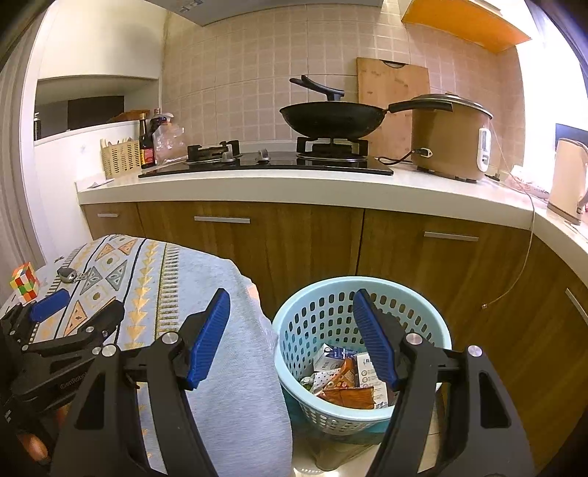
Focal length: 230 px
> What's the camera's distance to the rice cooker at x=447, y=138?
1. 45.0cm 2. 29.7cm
1
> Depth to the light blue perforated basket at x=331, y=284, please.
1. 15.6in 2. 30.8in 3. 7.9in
1
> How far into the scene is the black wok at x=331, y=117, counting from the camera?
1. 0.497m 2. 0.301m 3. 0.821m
1
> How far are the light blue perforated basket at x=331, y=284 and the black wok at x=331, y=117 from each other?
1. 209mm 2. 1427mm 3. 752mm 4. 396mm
4
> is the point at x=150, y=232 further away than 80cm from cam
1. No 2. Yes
1
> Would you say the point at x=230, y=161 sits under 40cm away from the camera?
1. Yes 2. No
2
